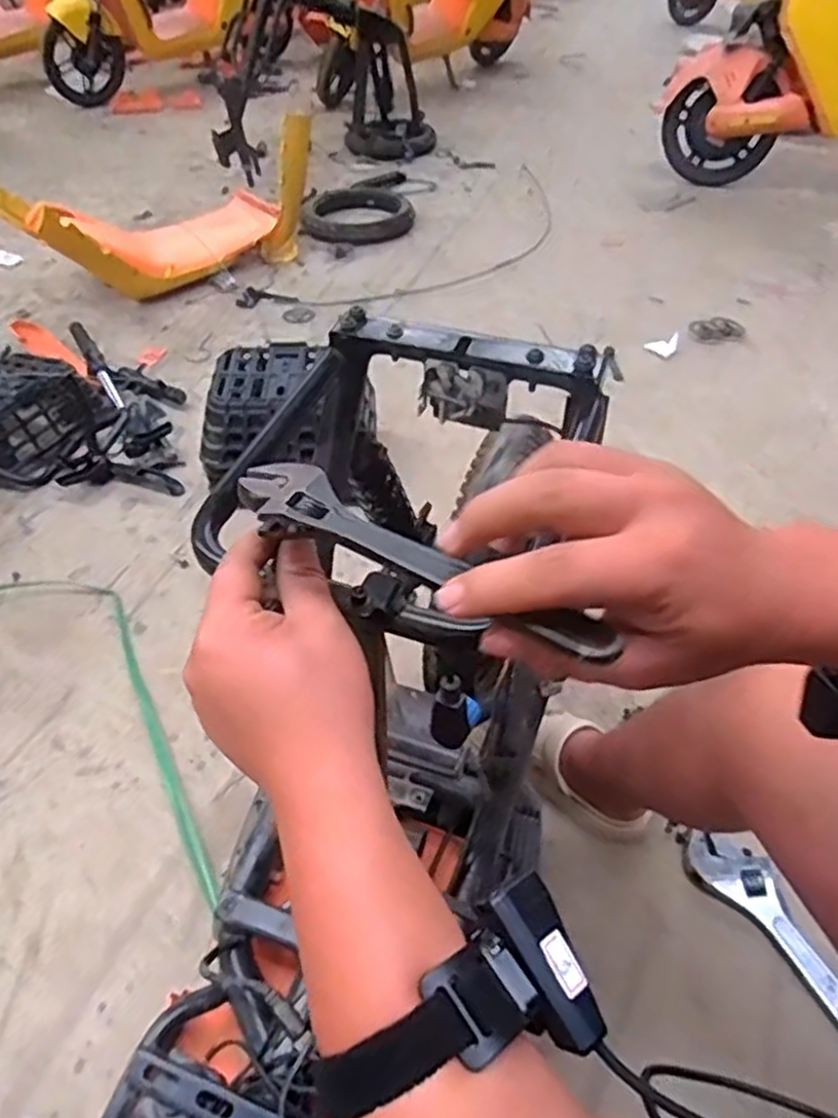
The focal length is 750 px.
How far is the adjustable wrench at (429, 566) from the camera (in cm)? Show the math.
Edges: (239, 477), (621, 639)
True size parallel to the image plane ≈ 17.8 cm
Size in pixels = √((621 − 239)² + (639 − 477)²) = 415 px
Distance = focal length × true size / size in pixels = 750 × 17.8 / 415 = 32.2 cm
